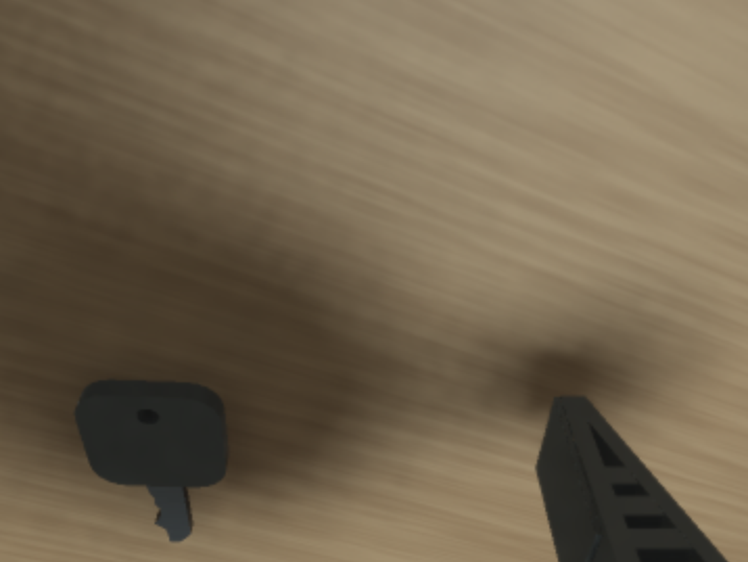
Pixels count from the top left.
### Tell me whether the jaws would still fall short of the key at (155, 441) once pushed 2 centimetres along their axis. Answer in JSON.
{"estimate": false}

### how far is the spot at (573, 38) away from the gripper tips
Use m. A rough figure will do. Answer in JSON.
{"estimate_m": 0.08}

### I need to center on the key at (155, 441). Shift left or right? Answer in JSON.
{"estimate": "left"}

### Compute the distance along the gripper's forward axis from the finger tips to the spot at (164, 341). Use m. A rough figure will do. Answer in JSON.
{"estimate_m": 0.01}

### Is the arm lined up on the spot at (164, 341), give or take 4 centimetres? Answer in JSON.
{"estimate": true}

